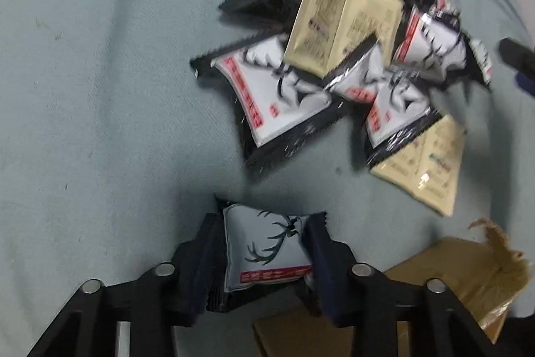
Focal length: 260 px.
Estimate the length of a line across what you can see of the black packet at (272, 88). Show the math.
Actual size ≈ 5.7 cm
Opposite edges: (245, 39), (304, 144)
Apparent size = √((304 - 245)² + (144 - 39)²) = 120 px
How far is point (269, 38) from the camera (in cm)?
11.2
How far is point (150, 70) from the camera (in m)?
0.12
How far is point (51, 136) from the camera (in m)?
0.10
